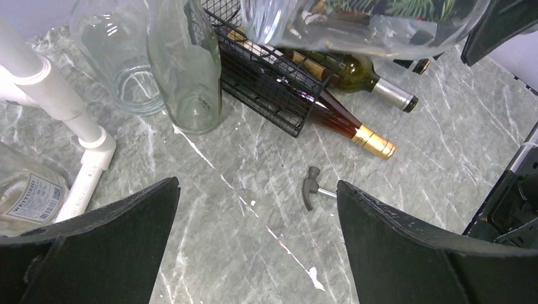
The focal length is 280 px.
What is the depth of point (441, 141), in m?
0.484
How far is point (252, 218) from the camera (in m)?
0.389
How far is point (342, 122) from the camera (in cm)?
40.8
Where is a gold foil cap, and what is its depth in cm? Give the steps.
Location: (367, 139)
Endpoints: (356, 132), (392, 155)
Apparent size = √((392 - 356)² + (155 - 132)²) = 43 px
Physical size ≈ 6.2 cm
Distance from the camera = focal length × physical size / apparent size = 280 × 6.2 / 43 = 40.4 cm
